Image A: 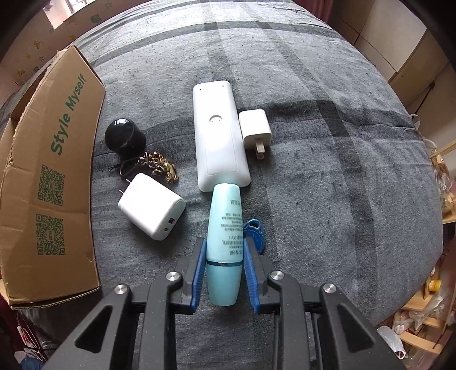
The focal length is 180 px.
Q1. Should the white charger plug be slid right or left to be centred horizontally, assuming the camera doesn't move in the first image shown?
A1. right

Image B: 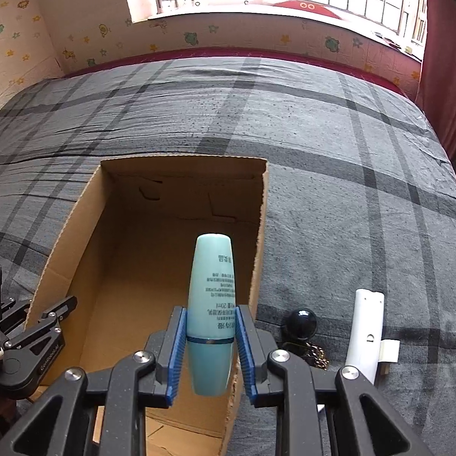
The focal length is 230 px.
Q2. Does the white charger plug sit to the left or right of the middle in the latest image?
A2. right

